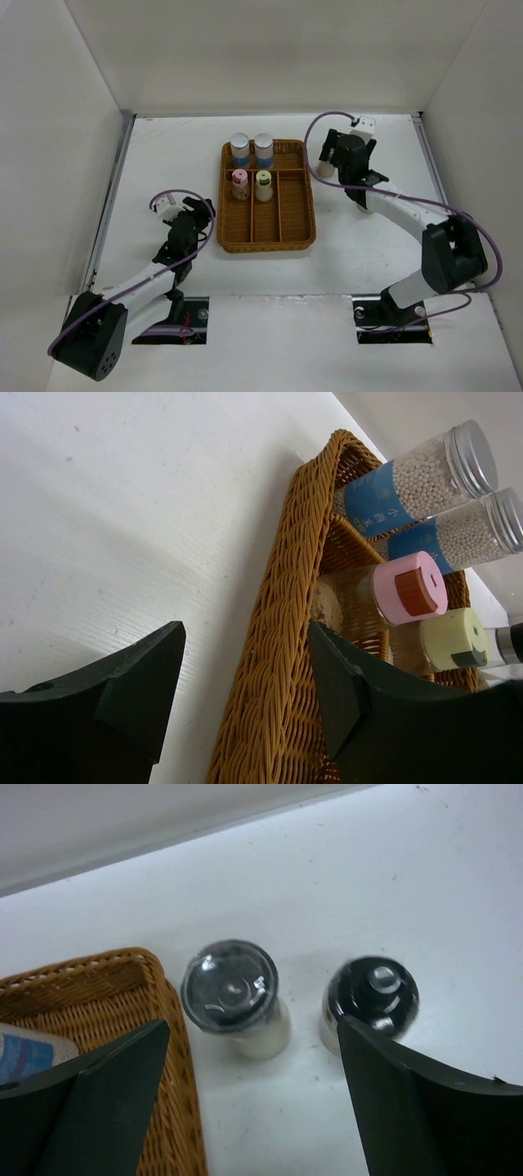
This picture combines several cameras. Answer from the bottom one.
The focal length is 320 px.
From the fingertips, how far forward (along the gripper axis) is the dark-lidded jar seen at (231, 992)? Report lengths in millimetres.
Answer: 40
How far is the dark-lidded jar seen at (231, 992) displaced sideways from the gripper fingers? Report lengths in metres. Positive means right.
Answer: -0.014
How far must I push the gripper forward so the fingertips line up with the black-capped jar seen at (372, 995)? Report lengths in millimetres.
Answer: 32
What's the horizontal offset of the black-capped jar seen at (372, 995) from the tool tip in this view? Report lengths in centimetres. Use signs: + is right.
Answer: +6.8
